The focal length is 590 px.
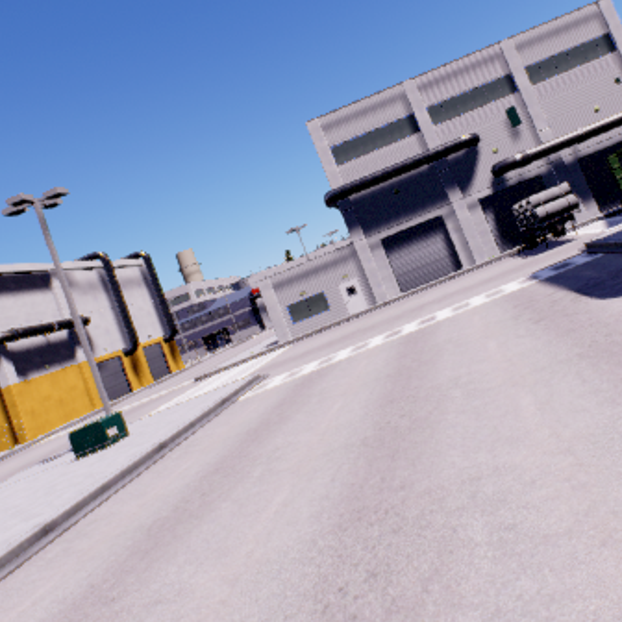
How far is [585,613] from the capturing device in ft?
12.6

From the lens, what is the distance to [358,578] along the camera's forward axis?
18.8 feet

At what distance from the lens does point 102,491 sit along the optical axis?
1556 cm

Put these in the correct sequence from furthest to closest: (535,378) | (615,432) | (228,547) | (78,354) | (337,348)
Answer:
(78,354)
(337,348)
(535,378)
(228,547)
(615,432)

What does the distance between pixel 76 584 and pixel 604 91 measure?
43.9m

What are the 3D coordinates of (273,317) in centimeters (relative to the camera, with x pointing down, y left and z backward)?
(10, 254, -4657)

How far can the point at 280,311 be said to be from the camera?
1827 inches

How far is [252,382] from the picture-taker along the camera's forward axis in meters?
26.7

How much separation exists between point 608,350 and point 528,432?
268 cm

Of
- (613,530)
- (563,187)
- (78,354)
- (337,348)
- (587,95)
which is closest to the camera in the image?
(613,530)

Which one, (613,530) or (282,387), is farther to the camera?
(282,387)

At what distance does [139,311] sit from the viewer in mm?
81018

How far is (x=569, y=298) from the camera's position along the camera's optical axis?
14389 millimetres

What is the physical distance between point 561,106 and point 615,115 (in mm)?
3952

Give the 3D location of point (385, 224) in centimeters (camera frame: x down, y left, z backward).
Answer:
(-672, -586, -4419)

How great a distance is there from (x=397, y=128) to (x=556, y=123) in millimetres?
12054

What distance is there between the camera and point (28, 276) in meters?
63.3

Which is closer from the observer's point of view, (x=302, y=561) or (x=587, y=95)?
(x=302, y=561)

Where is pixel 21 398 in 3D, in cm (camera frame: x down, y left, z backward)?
(670, 2407, -5681)

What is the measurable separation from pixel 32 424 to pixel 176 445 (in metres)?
43.6

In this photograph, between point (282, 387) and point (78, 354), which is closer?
point (282, 387)

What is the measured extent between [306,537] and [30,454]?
39.7 metres

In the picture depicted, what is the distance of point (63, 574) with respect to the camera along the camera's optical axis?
10377 millimetres
